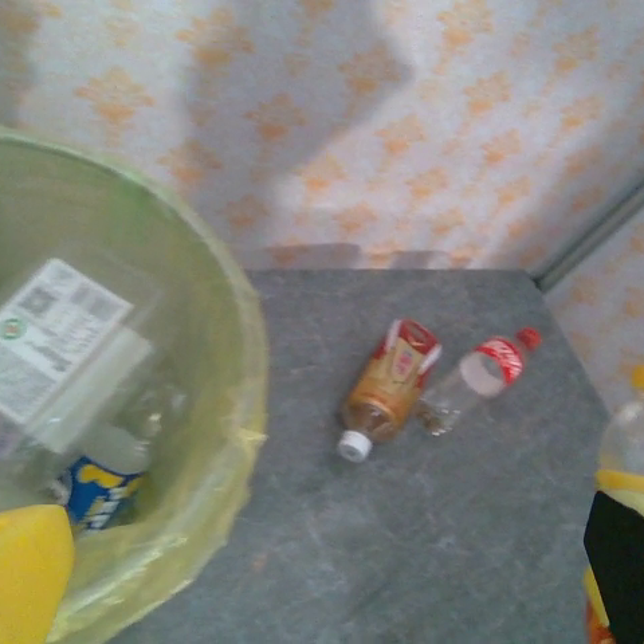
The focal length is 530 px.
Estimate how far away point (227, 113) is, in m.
0.477
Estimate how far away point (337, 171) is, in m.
0.579
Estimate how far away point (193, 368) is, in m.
0.344
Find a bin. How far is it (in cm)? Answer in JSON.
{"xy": [18, 193], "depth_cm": 31.8}
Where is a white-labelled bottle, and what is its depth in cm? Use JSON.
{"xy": [489, 369], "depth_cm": 65.6}
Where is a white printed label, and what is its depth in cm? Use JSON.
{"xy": [50, 328], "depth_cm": 29.1}
